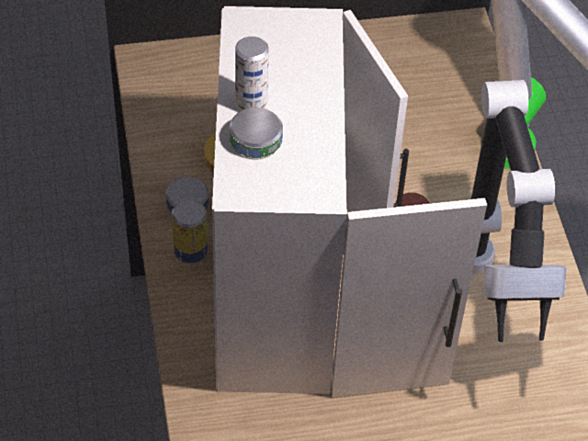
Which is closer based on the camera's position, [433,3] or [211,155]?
[211,155]

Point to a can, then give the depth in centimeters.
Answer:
(251, 73), 237.2 centimeters

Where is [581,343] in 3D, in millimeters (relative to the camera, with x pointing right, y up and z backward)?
(540, -231, -2839)

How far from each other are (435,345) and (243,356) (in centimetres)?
33.7

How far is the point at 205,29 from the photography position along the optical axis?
3289mm

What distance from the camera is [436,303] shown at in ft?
8.377

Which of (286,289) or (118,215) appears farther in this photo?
(118,215)

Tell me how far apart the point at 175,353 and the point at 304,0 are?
35.34 inches

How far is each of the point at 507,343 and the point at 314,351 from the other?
1.353 feet

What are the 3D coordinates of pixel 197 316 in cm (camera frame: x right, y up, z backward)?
(-18.3, -18.1, -285.0)

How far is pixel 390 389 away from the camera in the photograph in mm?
2754

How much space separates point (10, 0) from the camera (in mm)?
4573

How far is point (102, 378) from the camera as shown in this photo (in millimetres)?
3764

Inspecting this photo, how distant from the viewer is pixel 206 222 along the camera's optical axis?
286.1 centimetres

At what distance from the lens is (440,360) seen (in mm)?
2702

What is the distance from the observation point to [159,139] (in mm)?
3118

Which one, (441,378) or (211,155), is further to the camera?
(211,155)

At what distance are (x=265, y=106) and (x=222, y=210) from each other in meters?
0.219
